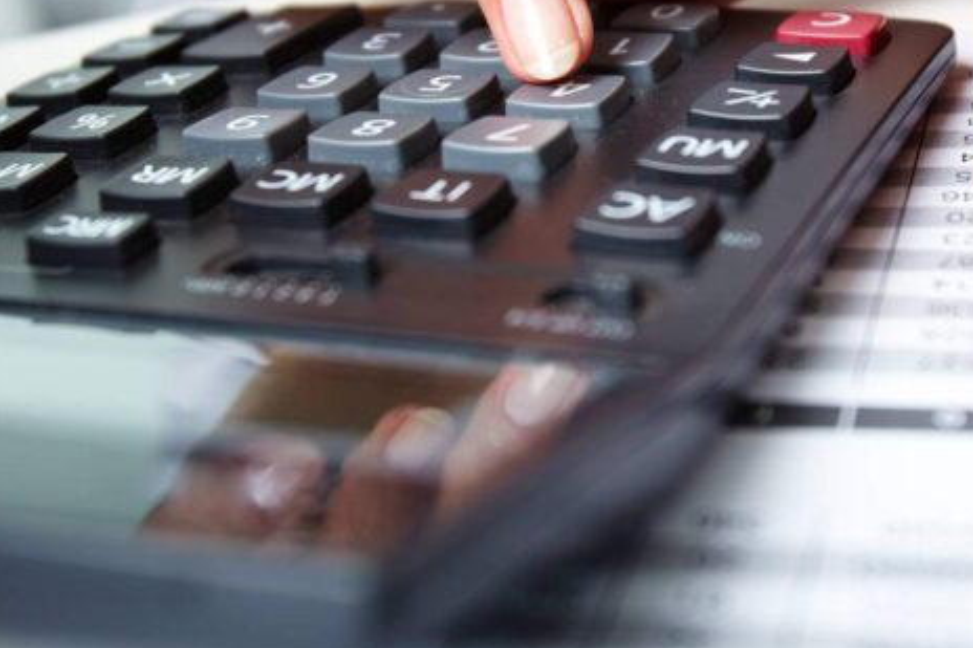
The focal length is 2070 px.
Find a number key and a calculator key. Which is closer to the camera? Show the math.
Number key: pixel (374, 141), depth ≈ 26.5 cm
Calculator key: pixel (273, 38), depth ≈ 32.2 cm
Depths: 26.5 < 32.2
Closer: number key
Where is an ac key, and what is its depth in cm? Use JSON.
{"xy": [649, 221], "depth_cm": 22.8}
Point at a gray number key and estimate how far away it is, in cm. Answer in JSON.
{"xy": [510, 149], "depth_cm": 25.5}
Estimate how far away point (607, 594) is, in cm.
19.9
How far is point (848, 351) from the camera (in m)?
0.23
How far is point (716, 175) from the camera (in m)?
0.24
